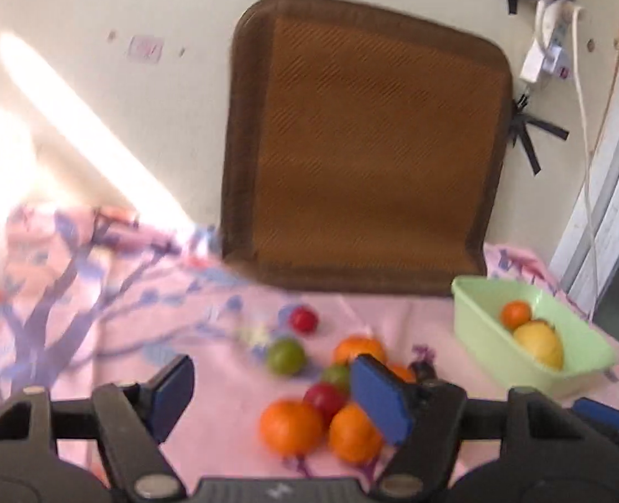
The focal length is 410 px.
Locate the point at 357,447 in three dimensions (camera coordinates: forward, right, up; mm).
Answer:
(228, 30, -117)

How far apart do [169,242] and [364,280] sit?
228 millimetres

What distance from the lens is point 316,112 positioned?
1.467ft

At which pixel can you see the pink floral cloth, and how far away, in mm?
(59,362), 239 mm

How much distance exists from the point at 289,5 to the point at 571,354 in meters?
0.51

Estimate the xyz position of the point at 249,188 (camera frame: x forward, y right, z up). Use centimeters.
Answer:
(46.7, -6.8, 7.3)

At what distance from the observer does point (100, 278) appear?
0.35 m

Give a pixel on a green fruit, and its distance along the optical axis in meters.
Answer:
(285, 357), 0.294 meters

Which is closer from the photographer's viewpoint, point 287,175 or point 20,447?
point 20,447

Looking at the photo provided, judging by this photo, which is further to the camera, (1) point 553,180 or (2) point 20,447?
(1) point 553,180

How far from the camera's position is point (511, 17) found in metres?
0.47

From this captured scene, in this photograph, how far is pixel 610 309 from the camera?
613mm

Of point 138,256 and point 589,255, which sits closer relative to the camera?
point 138,256

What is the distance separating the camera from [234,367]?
295 millimetres

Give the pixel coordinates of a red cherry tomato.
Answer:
(325, 397)

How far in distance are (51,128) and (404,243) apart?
0.46m

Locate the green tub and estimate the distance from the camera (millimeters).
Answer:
(491, 352), 360 millimeters

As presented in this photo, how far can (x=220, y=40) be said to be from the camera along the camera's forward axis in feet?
1.28

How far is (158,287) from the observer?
1.208 feet

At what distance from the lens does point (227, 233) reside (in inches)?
18.86

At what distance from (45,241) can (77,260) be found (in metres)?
0.05
